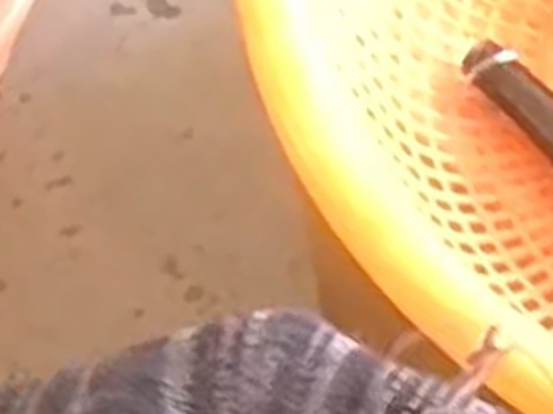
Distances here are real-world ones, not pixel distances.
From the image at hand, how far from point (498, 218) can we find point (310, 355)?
0.884 ft

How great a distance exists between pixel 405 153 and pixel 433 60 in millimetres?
51

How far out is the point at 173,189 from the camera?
848 mm

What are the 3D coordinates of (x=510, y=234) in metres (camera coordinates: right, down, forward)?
(0.084, 0.010, 0.483)

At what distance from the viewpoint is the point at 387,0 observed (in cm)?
49.3

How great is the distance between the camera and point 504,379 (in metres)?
0.350

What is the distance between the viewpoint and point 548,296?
470 mm

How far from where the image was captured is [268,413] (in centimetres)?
22.3

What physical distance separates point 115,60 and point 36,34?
0.062 m

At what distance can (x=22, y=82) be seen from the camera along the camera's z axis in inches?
35.88

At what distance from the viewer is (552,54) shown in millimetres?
520

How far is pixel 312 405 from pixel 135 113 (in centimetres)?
66.9

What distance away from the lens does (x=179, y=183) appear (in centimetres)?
85.0

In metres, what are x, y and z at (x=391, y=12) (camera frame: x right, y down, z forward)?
(0.042, -0.071, 0.496)

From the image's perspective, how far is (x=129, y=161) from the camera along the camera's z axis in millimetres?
862

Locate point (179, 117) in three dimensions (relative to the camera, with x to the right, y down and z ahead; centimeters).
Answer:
(-6.1, -5.6, 86.8)

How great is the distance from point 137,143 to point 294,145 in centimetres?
50.7
